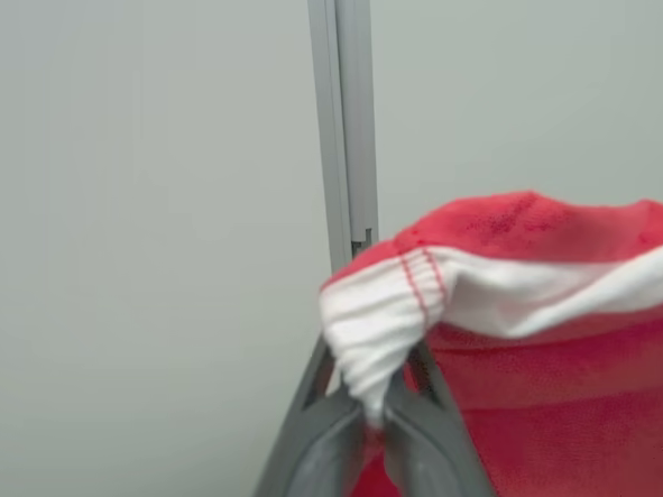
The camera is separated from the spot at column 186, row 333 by 61.8 centimeters.
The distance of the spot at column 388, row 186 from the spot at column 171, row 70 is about 27.8 centimeters.
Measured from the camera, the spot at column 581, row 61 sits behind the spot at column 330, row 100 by 12.6 centimeters.
